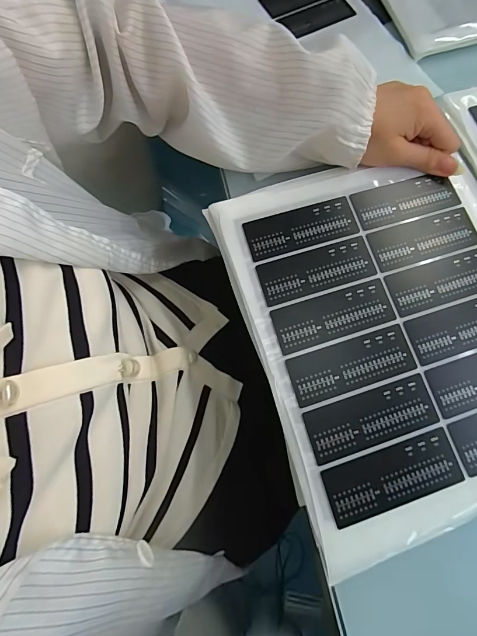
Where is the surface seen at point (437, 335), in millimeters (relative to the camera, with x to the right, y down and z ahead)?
(156, 12, 260)

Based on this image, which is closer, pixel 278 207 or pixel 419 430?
pixel 419 430

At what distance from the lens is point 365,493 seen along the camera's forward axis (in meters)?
0.246

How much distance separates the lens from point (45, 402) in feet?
0.767

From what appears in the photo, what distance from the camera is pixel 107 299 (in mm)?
290

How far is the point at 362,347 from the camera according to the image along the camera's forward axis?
10.40 inches

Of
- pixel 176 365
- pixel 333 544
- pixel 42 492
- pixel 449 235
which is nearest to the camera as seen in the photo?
pixel 42 492

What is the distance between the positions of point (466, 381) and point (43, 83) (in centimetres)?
37.6

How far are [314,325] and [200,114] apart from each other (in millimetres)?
194

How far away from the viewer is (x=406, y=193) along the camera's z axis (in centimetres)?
28.4

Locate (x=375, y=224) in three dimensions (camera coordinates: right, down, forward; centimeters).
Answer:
(11.8, -8.1, 28.1)

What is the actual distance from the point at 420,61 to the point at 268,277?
31.8 centimetres

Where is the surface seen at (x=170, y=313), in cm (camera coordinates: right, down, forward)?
(-6.9, -0.8, 39.1)

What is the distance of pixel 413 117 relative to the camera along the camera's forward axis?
0.840ft

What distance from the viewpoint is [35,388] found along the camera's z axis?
23.2 cm

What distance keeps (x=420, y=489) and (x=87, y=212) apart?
343 millimetres

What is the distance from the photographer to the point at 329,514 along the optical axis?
24.8 centimetres

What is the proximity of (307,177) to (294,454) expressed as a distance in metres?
0.225

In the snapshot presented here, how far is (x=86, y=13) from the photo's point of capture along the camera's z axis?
0.249 metres

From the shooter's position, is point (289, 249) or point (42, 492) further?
point (289, 249)

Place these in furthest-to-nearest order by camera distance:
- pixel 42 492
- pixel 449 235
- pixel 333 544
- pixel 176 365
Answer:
pixel 176 365
pixel 449 235
pixel 333 544
pixel 42 492

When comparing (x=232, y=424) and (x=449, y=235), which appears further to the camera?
(x=232, y=424)

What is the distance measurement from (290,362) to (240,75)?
0.239m
